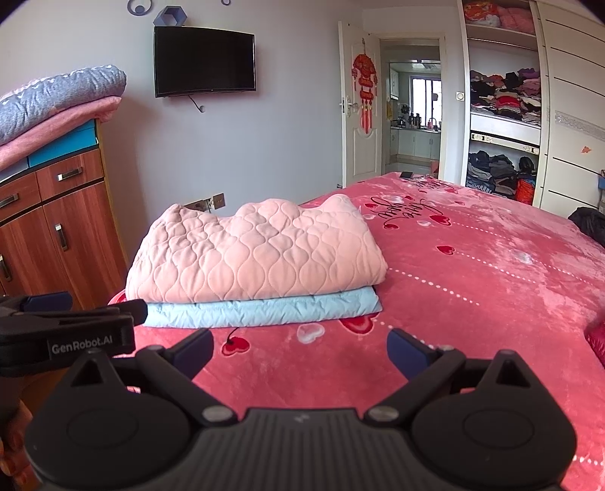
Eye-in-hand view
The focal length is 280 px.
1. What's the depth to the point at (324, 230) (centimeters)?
47.1
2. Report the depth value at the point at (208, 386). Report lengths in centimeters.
34.8
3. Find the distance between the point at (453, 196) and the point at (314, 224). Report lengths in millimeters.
1015
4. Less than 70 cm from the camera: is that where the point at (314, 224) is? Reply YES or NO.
YES
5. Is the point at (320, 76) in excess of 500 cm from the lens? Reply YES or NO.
NO
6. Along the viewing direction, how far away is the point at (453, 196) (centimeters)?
118.2
